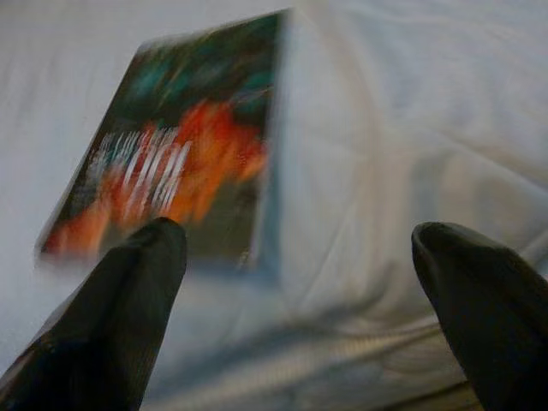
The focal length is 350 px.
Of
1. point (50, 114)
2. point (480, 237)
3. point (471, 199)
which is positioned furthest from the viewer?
point (50, 114)

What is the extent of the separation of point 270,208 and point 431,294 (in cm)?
10.1

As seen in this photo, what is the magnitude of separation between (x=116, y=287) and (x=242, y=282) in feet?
0.354

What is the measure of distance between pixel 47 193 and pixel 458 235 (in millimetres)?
256

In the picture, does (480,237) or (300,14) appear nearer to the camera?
(480,237)

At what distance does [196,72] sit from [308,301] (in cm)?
18.5

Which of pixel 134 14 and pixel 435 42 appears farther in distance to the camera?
pixel 134 14

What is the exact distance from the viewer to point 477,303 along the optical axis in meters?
0.073

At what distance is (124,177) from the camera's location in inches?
8.46

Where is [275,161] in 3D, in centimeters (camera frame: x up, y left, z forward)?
(2.3, 0.0, 19.3)

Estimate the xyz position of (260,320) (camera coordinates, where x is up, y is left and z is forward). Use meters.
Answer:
(-0.057, 0.007, 0.168)

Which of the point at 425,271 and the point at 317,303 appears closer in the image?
the point at 425,271

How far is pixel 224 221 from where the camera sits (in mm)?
178

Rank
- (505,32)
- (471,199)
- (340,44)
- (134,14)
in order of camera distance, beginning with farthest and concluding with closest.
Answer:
(134,14)
(340,44)
(505,32)
(471,199)

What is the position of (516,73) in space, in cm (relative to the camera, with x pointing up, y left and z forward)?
(6.7, -12.4, 17.6)

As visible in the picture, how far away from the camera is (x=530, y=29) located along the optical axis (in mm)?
185

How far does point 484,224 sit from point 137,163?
0.640 feet

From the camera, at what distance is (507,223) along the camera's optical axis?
0.156m

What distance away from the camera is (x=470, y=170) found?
0.163m

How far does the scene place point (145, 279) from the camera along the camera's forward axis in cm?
7.2

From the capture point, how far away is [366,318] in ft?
0.535

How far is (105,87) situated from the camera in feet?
1.017

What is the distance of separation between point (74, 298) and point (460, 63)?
0.208 meters
